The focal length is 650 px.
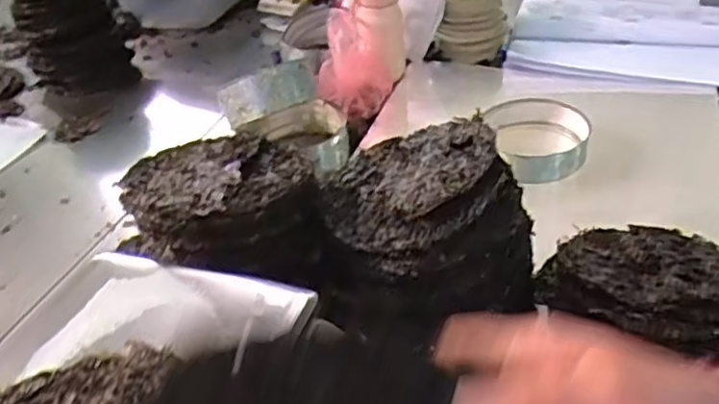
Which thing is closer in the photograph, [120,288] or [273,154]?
[120,288]

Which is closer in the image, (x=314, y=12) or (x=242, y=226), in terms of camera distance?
(x=242, y=226)

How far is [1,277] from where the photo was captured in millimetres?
1020

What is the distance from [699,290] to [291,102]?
750mm

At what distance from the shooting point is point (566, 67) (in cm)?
134.8

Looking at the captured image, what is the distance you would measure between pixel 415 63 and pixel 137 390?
108.4 centimetres

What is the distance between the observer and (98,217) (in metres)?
1.095

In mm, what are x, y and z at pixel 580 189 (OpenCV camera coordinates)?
(378, -21, 1120)

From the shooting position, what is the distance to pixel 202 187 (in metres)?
0.638

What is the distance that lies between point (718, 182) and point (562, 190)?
0.920ft

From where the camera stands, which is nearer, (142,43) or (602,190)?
(602,190)

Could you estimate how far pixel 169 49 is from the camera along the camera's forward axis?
160.7cm

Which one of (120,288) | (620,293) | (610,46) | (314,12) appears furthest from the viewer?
(314,12)

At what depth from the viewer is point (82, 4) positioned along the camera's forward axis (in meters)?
1.417

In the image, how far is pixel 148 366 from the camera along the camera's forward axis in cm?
46.2

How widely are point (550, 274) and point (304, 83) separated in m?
0.622

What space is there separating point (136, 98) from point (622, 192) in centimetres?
105.3

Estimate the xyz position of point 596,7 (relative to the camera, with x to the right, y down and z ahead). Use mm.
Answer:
(556, -457, 1537)

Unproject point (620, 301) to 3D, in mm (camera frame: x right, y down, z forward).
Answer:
(254, 97, 637)

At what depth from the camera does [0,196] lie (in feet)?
3.845

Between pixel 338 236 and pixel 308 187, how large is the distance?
0.208 ft

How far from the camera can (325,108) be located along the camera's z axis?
3.984ft

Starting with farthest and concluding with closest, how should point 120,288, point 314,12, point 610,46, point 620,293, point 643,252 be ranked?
1. point 314,12
2. point 610,46
3. point 643,252
4. point 620,293
5. point 120,288
